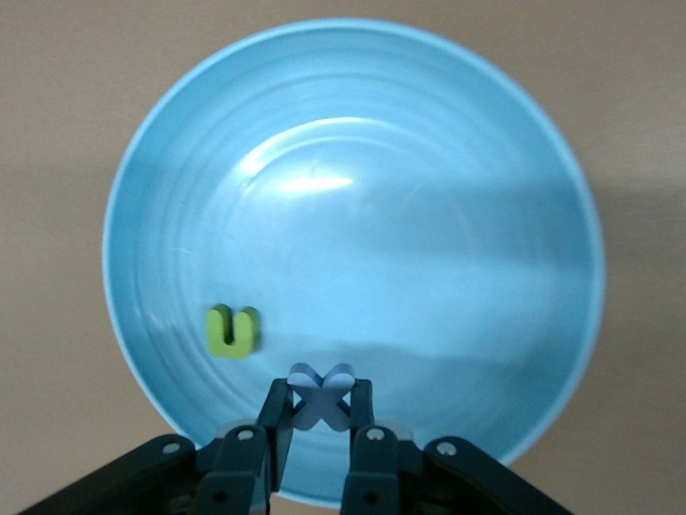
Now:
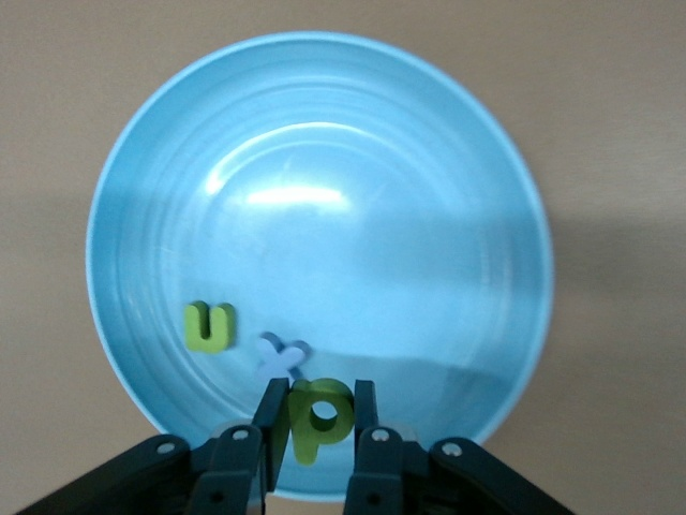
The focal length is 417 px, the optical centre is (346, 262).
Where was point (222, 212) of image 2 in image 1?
[245, 213]
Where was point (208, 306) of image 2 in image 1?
[231, 310]
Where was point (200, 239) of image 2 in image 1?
[222, 240]
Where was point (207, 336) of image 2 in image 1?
[230, 341]
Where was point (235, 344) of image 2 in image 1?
[260, 350]
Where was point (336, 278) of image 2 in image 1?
[366, 281]
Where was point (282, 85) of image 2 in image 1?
[310, 76]
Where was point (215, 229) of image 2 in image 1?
[238, 229]
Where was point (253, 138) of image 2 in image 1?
[278, 133]
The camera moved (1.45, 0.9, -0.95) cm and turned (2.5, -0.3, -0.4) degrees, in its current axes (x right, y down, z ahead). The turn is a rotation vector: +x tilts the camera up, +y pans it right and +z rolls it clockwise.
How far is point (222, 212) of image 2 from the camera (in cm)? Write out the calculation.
Match in image 1: (245, 213)
Lens distortion: small
Corrected for the turn = (245, 213) rotated by (-2.5, 0.3, 0.4) degrees = (248, 231)
Disparity in x = 248 - 222 = 26 px
Pixels from centre = 248 - 346 = -98 px
Depth = (focal length * move right - pixels from centre * move ahead) / disparity = (417 * 1.45 - (-98) * (-0.95)) / 26 = (604.65 - 93.1) / 26 = 511.55 / 26 = 19.7 cm
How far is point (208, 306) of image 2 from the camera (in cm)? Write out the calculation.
Match in image 1: (231, 310)
Lens distortion: small
Corrected for the turn = (231, 310) rotated by (-2.5, 0.3, 0.4) degrees = (232, 328)
Disparity in x = 232 - 208 = 24 px
Pixels from centre = 232 - 346 = -114 px
Depth = (focal length * move right - pixels from centre * move ahead) / disparity = (417 * 1.45 - (-114) * (-0.95)) / 24 = (604.65 - 108.3) / 24 = 496.35 / 24 = 20.7 cm
